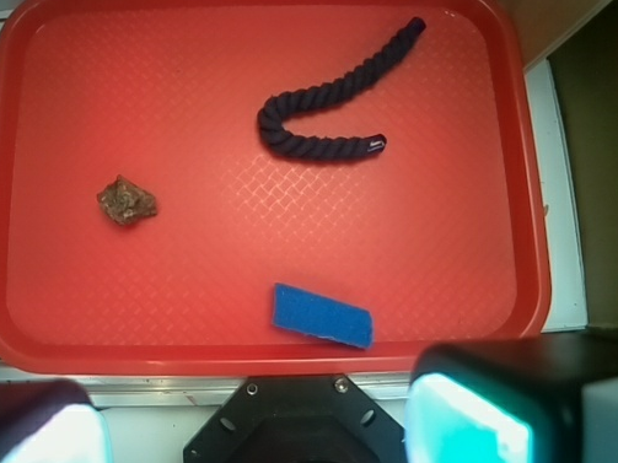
- the spot at (241, 268) observed depth: 29 centimeters
- the spot at (469, 102) depth value: 32 centimeters
- lens-to-spot at (383, 206) distance: 30 centimeters
- the spot at (162, 295) depth from viewpoint: 28 centimeters
- depth to the spot at (98, 44): 29 centimeters
- estimated 3D distance, the spot at (116, 281) to the spot at (241, 268): 9 centimeters
